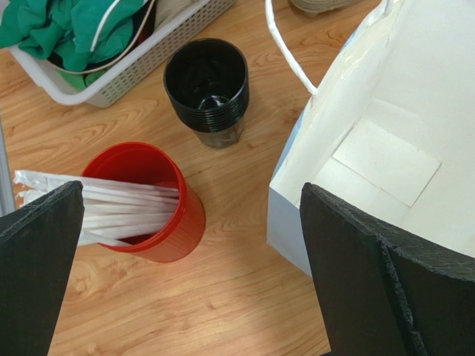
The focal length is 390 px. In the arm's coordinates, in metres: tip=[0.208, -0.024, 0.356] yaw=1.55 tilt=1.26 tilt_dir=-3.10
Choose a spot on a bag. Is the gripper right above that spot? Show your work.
Bag: at (429, 136)
Going straight down, the gripper lands at: (245, 267)
Offset right in the picture ≈ 0.222 m
Offset up in the picture ≈ 0.142 m
Picture right, in the arm's axes = (cos(yaw), sin(yaw)) = (cos(1.55), sin(1.55)) = (0.021, 1.000)
Picture up, in the arm's axes = (-sin(yaw), cos(yaw)) = (-1.000, 0.021)
Move = offset right × picture right + offset up × picture up = 0.222 × (0.021, 1.000) + 0.142 × (-1.000, 0.021) = (-0.137, 0.225) m
Goal = tip + move = (0.208, -0.024) + (-0.137, 0.225) = (0.071, 0.201) m
Distance to move = √((-0.137)² + 0.225²) = 0.263 m
Lined up (within 0.02 m)? 0.263 ≥ 0.02, so no
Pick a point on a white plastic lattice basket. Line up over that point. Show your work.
White plastic lattice basket: at (135, 65)
Going straight down, the gripper lands at: (245, 267)
Offset right in the picture ≈ -0.131 m
Offset up in the picture ≈ 0.254 m
Picture right, in the arm's axes = (cos(yaw), sin(yaw)) = (cos(1.55), sin(1.55)) = (0.021, 1.000)
Picture up, in the arm's axes = (-sin(yaw), cos(yaw)) = (-1.000, 0.021)
Move = offset right × picture right + offset up × picture up = -0.131 × (0.021, 1.000) + 0.254 × (-1.000, 0.021) = (-0.257, -0.126) m
Goal = tip + move = (0.208, -0.024) + (-0.257, -0.126) = (-0.049, -0.150) m
Distance to move = √((-0.257)² + (-0.126)²) = 0.286 m
Lined up before the move (within 0.02 m)? 0.286 ≥ 0.02, so no
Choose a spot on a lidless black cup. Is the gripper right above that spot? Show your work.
Lidless black cup: at (207, 68)
Going straight down, the gripper lands at: (245, 267)
Offset right in the picture ≈ -0.030 m
Offset up in the picture ≈ 0.216 m
Picture right, in the arm's axes = (cos(yaw), sin(yaw)) = (cos(1.55), sin(1.55)) = (0.021, 1.000)
Picture up, in the arm's axes = (-sin(yaw), cos(yaw)) = (-1.000, 0.021)
Move = offset right × picture right + offset up × picture up = -0.030 × (0.021, 1.000) + 0.216 × (-1.000, 0.021) = (-0.217, -0.025) m
Goal = tip + move = (0.208, -0.024) + (-0.217, -0.025) = (-0.009, -0.049) m
Distance to move = √((-0.217)² + (-0.025)²) = 0.218 m
Lined up (within 0.02 m)? 0.218 ≥ 0.02, so no
